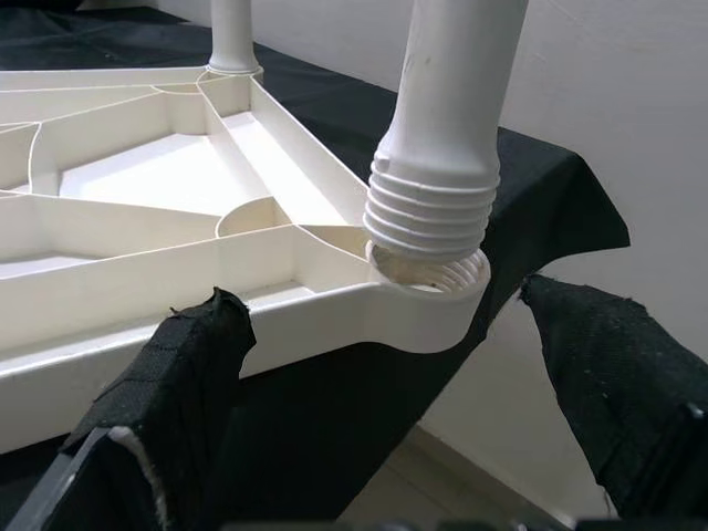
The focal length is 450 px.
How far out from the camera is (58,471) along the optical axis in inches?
2.22

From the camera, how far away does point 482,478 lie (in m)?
0.82

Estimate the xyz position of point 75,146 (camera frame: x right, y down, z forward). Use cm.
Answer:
(-18.6, -7.8, 29.4)

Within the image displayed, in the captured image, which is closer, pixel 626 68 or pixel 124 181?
pixel 124 181

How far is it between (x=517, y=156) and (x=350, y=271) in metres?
0.27

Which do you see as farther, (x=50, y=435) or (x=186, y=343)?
(x=50, y=435)

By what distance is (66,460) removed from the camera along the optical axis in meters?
0.06

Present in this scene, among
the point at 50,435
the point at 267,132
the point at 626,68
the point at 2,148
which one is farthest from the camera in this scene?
the point at 626,68

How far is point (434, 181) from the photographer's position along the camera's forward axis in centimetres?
14.3

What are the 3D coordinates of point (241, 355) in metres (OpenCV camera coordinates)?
(-0.026, 0.020, 0.099)

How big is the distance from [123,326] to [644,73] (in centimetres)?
50.1

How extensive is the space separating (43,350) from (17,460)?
0.04 metres

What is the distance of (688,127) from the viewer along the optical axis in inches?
17.19

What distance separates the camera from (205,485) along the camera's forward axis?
0.08 metres

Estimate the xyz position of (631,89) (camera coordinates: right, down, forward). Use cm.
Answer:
(27.3, -17.6, 44.7)

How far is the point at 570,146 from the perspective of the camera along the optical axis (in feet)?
1.63

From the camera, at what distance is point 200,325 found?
3.19 inches

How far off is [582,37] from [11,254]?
0.51m

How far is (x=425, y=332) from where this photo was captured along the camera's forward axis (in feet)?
0.55

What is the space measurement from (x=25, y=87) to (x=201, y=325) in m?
0.38

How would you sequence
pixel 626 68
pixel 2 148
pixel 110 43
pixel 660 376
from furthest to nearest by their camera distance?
pixel 110 43, pixel 626 68, pixel 2 148, pixel 660 376

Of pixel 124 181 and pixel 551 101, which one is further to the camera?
pixel 551 101
